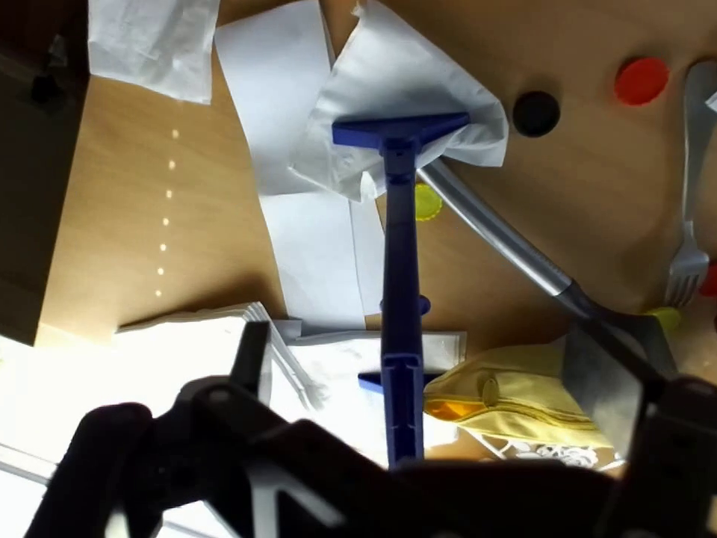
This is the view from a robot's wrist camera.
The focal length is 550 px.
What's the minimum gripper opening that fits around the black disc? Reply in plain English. It's about 32 millimetres across.
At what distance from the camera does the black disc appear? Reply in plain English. I'd say 388 millimetres.
